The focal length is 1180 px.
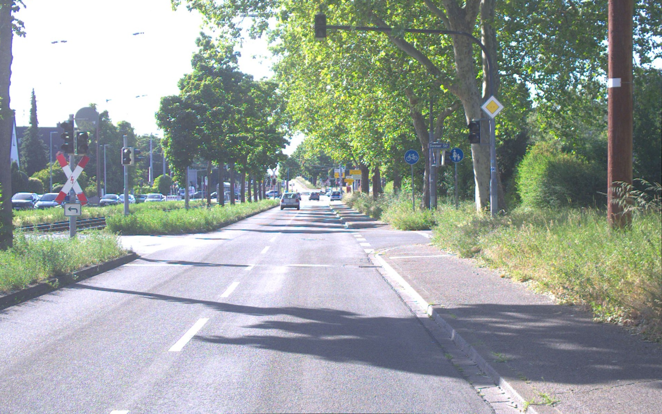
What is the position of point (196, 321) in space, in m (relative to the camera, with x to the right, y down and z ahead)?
(-1.53, 1.37, 13.67)

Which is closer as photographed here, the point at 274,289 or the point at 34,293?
the point at 34,293

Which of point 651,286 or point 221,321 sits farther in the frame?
point 221,321

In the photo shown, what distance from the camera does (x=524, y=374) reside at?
9364mm

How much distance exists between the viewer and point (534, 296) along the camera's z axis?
611 inches

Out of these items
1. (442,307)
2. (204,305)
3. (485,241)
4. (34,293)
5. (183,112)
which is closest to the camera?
(442,307)

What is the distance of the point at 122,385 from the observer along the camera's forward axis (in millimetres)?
9209

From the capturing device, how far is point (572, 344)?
10.8 metres

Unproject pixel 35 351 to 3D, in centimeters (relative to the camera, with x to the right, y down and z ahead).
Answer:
(-273, 138, 1102)

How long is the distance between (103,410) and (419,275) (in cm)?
1188

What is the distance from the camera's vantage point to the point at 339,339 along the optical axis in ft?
40.0

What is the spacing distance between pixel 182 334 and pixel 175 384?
3.26 metres

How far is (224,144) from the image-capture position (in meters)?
59.1

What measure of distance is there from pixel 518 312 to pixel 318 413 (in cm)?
608

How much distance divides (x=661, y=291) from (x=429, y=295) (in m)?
5.16

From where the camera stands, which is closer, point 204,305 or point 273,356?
point 273,356

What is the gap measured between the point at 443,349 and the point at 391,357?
0.83 metres

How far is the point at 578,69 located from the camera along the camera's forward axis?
121 feet

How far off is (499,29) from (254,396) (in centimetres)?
2387

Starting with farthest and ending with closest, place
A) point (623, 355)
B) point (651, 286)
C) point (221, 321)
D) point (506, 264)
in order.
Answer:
point (506, 264)
point (221, 321)
point (651, 286)
point (623, 355)

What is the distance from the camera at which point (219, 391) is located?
898 cm

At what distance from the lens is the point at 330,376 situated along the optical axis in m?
9.61

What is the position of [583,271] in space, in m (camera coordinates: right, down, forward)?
(3.01, 0.80, 13.93)
